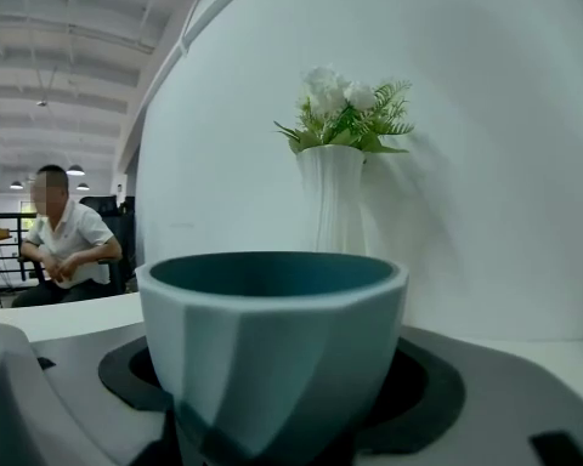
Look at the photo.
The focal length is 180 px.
Which has the larger depth value, the surface at (307, 175) or the surface at (194, 136)? The surface at (194, 136).
Which has the larger depth value, the vase at (332, 202) or the surface at (413, 283)? The surface at (413, 283).
Which has the larger depth value, the surface at (196, 231) or the surface at (142, 152)? The surface at (142, 152).
Which has the larger depth value, the surface at (334, 160) or the surface at (415, 108)? The surface at (415, 108).
I need the actual distance from the surface at (196, 231) to the surface at (142, 152), not the on-screen one. (Unit: centimetres) A rough figure will do. 146 cm.
